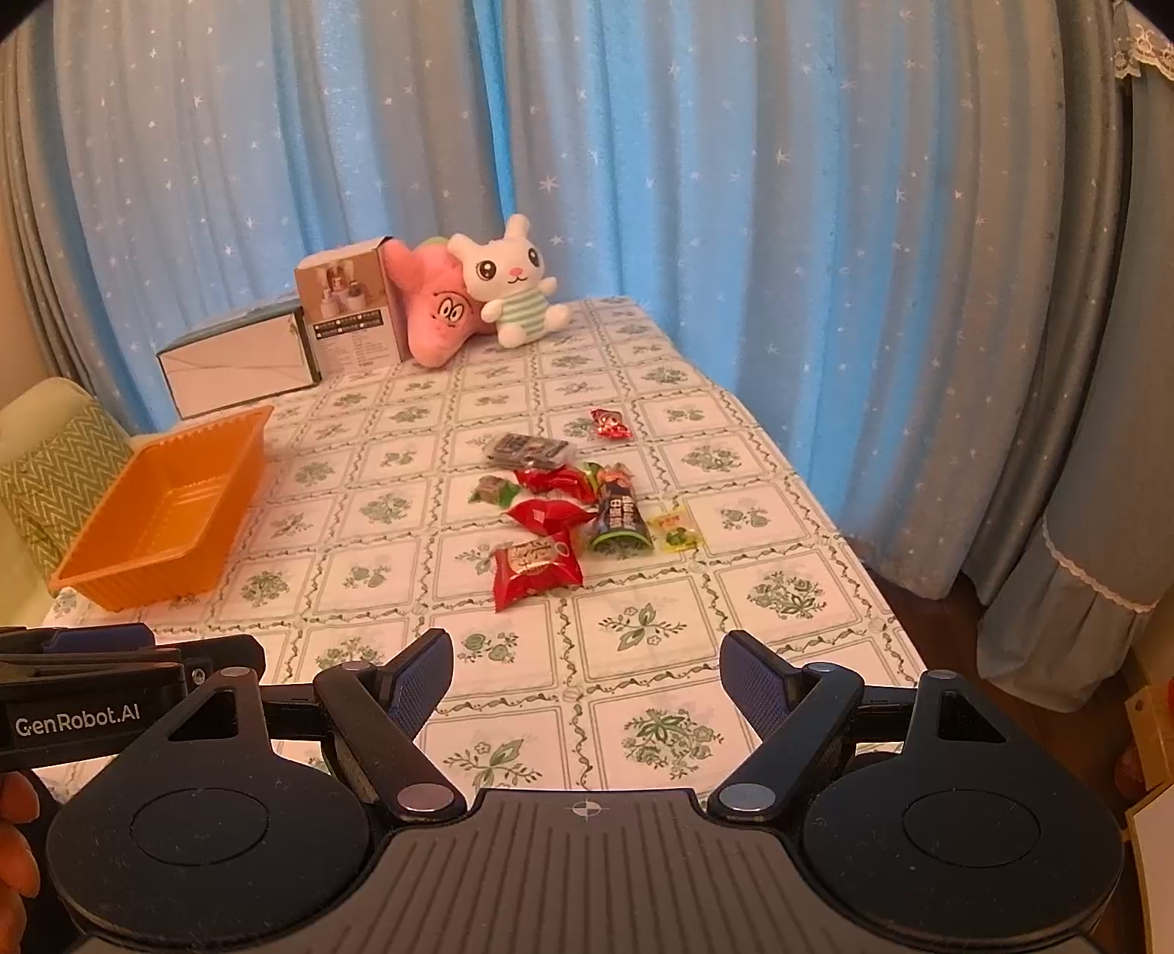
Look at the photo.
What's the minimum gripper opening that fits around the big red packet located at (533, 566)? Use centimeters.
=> approximately 3.7 centimeters
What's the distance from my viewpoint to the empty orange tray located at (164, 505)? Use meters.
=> approximately 0.532 meters
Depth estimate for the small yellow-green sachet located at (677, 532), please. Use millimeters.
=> approximately 407 millimeters
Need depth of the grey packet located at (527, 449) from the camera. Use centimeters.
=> approximately 50.2 centimeters
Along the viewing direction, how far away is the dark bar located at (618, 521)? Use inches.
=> approximately 16.4 inches
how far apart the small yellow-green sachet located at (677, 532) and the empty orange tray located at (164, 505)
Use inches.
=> approximately 23.7 inches
